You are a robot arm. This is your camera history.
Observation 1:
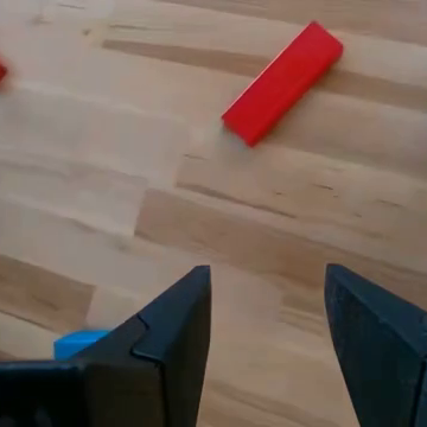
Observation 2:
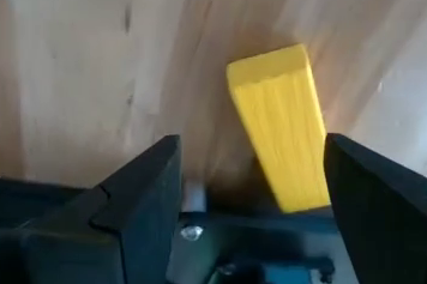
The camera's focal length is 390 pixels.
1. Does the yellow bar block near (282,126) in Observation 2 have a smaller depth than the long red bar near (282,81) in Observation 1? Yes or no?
Yes
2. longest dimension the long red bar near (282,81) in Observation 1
Roughly 0.091 m
